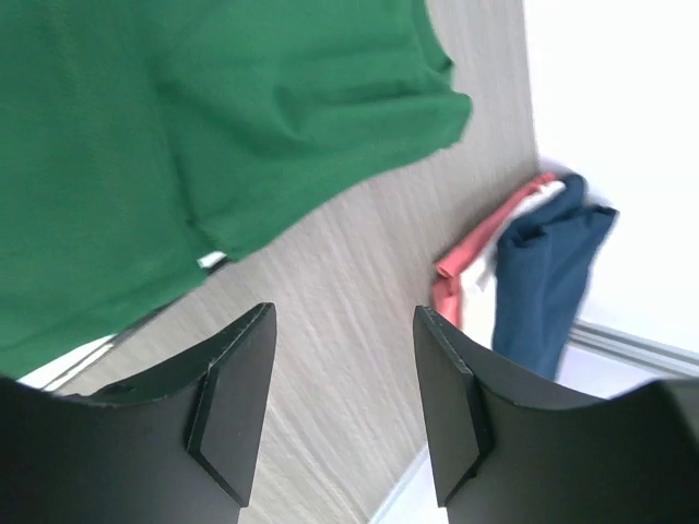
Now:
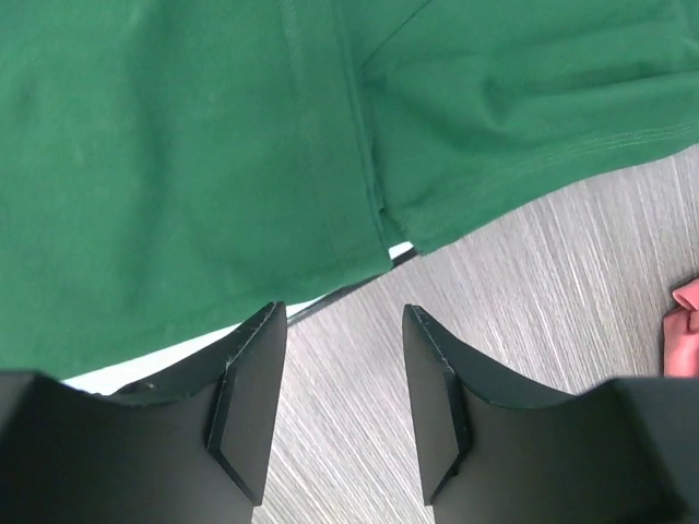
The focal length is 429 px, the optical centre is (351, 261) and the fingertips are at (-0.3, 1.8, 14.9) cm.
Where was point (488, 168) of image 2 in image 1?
[288, 173]
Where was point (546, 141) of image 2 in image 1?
[335, 147]
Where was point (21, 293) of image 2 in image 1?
out of view
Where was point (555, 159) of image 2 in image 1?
[343, 163]
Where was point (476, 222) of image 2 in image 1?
[282, 224]
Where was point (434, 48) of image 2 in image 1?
[224, 54]
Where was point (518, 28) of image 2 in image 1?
[300, 41]
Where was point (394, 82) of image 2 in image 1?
[188, 87]
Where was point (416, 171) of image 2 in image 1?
[219, 179]
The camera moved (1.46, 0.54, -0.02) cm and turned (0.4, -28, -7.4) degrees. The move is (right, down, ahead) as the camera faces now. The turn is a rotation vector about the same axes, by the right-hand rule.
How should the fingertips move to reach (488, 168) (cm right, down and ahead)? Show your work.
In image 1: (288, 173)
Lens distortion: small
Without the rotation = (288, 173) rotated by (-0.4, 28, 7.4) degrees = (516, 178)
Parallax in x = 516 − 488 = 28 px
Pixels from centre = 516 − 351 = 165 px
Depth = (focal length × move right − pixels from centre × move ahead) ÷ parallax = (429 × 1.46 − 165 × (-0.02)) ÷ 28 = (626.34 − (-3.3)) ÷ 28 = 629.64 ÷ 28 = 22.5 cm
Right of the camera = (x − centre x) × depth ÷ focal length = (488 − 351) × 22.5 ÷ 429 = 7.2 cm
Down from the camera = (y − centre y) × depth ÷ focal length = (168 − 261) × 22.5 ÷ 429 = -4.9 cm
Offset = (right, down, depth) − fingertips = (7.2, -4.9, 22.5) − (-0.3, 1.8, 14.9) = (7.5, -6.7, 7.6) cm
Between the fingers? no
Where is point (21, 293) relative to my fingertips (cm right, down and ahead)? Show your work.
In image 1: out of view, so can't triangulate
Estimated depth ≈ 19.5 cm
Right of the camera ≈ -15.2 cm
Down from the camera ≈ 1.5 cm
Offset = (right, down, depth) − fingertips = (-15.2, 1.5, 19.5) − (-0.3, 1.8, 14.9) = (-14.9, -0.3, 4.6) cm
Between the fingers? no
